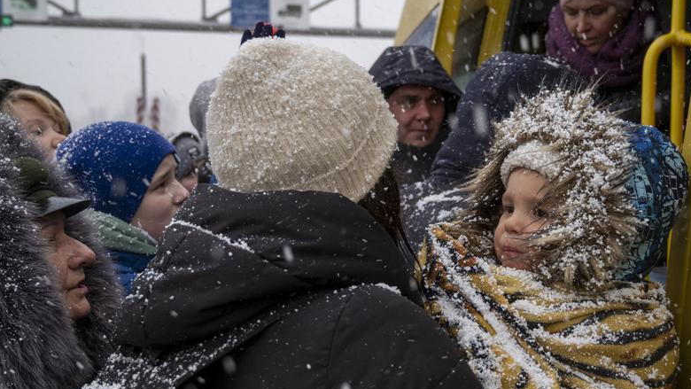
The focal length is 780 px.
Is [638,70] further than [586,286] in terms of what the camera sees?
Yes

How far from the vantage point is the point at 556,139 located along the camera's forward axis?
1.66 meters

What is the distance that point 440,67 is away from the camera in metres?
3.83

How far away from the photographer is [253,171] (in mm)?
1374

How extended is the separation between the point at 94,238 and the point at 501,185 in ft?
3.72

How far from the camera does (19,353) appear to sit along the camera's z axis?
5.64 feet

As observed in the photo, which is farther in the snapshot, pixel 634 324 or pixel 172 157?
pixel 172 157

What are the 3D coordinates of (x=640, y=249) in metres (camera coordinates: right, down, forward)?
(0.60, 0.11, 1.55)

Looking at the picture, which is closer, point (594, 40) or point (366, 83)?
point (366, 83)

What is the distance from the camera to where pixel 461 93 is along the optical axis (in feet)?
12.7

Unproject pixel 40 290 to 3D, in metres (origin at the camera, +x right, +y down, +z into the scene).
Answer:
(-0.69, 0.22, 1.80)

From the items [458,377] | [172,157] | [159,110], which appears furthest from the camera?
[159,110]

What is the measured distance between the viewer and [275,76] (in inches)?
55.5

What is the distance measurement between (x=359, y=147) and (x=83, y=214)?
1104 mm

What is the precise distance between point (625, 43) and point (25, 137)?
2.34m

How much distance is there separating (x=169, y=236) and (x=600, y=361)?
813 mm

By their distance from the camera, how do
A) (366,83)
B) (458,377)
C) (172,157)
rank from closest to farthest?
(458,377) → (366,83) → (172,157)

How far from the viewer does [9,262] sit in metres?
1.76

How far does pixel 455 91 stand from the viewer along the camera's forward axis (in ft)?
12.7

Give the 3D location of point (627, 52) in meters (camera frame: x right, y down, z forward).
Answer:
(1.18, -0.59, 3.20)

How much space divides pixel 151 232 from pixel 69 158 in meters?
0.41

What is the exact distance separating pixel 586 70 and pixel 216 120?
2259 mm

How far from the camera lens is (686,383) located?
152cm
